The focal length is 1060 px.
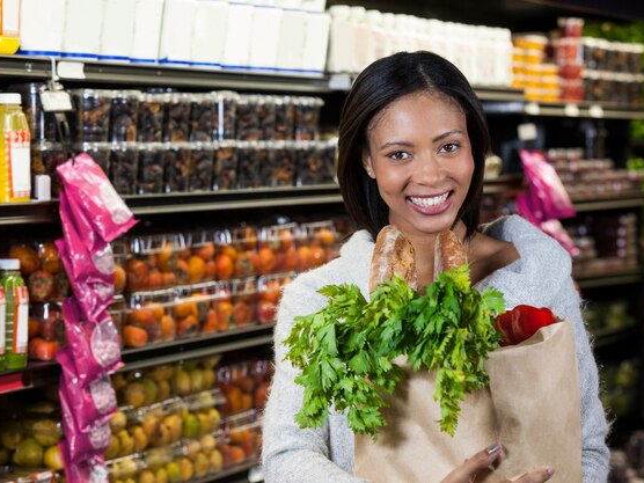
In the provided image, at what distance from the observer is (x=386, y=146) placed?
1.89m

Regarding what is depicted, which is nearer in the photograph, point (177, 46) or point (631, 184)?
point (177, 46)

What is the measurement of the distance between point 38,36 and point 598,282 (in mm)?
4047

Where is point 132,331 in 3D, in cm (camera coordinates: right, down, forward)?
(-66, 31, 368)

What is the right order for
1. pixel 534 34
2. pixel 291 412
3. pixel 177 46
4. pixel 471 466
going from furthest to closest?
pixel 534 34
pixel 177 46
pixel 291 412
pixel 471 466

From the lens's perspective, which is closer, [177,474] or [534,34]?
[177,474]

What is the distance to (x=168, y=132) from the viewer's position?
12.5 feet

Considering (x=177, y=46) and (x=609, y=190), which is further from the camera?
(x=609, y=190)

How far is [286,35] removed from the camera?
4.10m

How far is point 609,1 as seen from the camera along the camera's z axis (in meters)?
4.06

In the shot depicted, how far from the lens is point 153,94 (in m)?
3.73

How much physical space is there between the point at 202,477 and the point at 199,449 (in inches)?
4.1

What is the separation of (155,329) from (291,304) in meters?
1.90

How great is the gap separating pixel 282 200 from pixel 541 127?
9.61 ft

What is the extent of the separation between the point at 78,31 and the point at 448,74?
5.64 ft

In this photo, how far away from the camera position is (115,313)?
3.63 metres

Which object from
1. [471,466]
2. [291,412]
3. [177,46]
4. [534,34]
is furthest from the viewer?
[534,34]

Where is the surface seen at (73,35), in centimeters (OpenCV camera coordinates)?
(-77, -64, 329)

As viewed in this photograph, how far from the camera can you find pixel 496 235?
2.21 metres

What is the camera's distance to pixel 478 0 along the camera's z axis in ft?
19.4

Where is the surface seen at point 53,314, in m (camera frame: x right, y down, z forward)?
(-0.85, 0.23, 3.35)

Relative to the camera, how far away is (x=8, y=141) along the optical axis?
10.2ft

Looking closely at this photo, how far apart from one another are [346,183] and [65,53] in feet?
4.94
